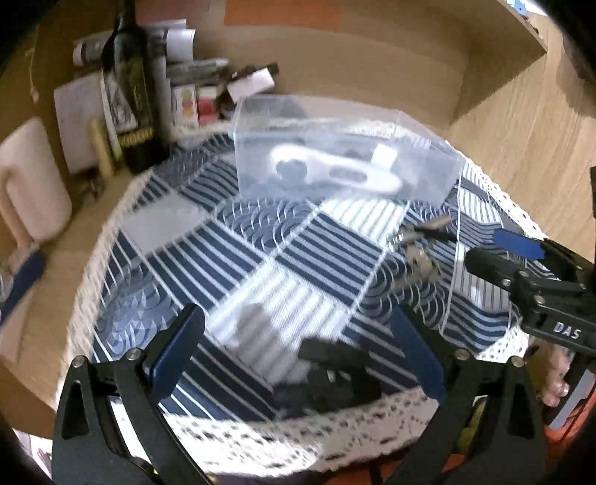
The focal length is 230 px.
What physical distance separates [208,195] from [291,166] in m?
0.092

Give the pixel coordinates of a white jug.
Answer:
(29, 183)

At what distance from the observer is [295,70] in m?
0.333

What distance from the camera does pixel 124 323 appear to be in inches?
4.75

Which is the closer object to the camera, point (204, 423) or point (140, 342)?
point (204, 423)

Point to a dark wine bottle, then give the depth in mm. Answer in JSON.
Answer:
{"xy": [128, 93], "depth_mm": 168}

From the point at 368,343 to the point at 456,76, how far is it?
57.2cm

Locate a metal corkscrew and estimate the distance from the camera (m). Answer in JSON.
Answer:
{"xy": [421, 254], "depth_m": 0.190}

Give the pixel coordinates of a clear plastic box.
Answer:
(335,157)

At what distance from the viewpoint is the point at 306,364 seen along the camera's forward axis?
0.125 meters

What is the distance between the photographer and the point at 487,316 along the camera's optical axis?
0.491 feet

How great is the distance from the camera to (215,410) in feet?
0.316

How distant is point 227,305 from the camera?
14.7 cm

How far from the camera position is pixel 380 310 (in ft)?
0.511

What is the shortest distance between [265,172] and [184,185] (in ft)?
0.342

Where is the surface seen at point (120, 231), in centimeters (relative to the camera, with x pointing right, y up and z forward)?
(-17.4, 1.0, 17.3)

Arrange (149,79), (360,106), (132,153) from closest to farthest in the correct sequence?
(149,79)
(132,153)
(360,106)

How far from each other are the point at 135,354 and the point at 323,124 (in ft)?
1.252

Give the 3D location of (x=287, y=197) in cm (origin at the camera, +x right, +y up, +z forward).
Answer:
(-1.1, 4.3, 22.2)

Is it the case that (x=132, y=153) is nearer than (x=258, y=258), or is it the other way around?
(x=258, y=258)

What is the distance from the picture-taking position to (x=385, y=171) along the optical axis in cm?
21.0
